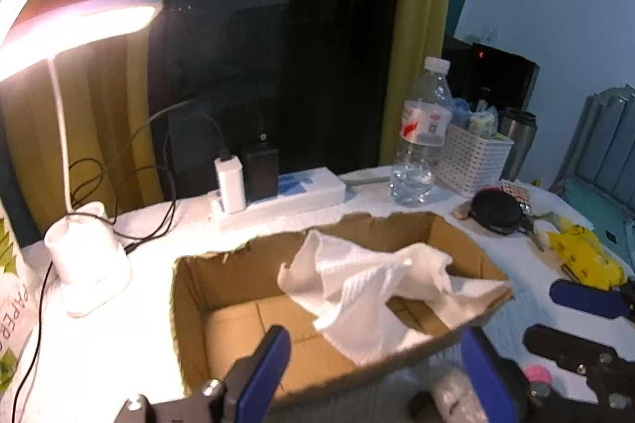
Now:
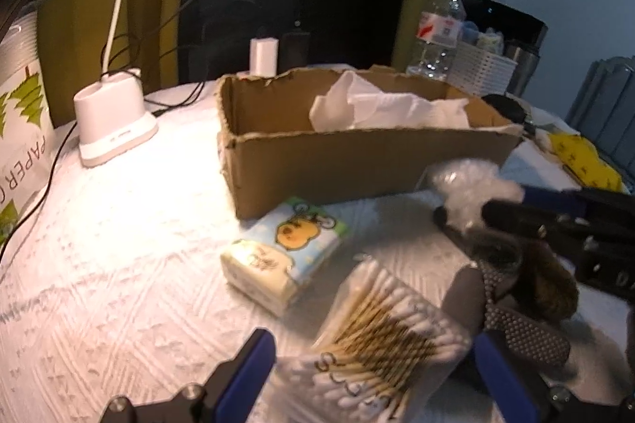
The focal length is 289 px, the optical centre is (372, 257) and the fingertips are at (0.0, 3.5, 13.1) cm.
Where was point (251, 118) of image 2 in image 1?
[216, 289]
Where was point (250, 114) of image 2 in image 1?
[214, 285]
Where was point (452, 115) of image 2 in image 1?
[433, 274]
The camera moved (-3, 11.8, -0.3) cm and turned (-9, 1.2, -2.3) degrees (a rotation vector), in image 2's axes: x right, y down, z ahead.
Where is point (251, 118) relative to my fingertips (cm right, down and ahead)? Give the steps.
Same point in image 1: (216, 289)
Lens distortion: too large to triangulate
Depth by eye ≈ 23.1 cm
Right of the camera ≈ -11.3 cm
Down from the camera ≈ -13.0 cm
Offset = (right, down, depth) - fingertips = (-11.3, -13.0, 23.1) - (0.0, 3.5, 13.1) = (-11.3, -16.5, 10.0) cm
Would closing now pinch that exact spot? no
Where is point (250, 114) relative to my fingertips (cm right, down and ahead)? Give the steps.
Same point in image 1: (214, 285)
Lens distortion: too large to triangulate
Depth by eye ≈ 22.7 cm
Right of the camera ≈ -11.3 cm
Down from the camera ≈ -13.3 cm
Offset = (right, down, depth) - fingertips = (-11.3, -13.3, 22.7) - (0.0, 3.5, 13.1) = (-11.3, -16.8, 9.6) cm
Would closing now pinch that exact spot? no
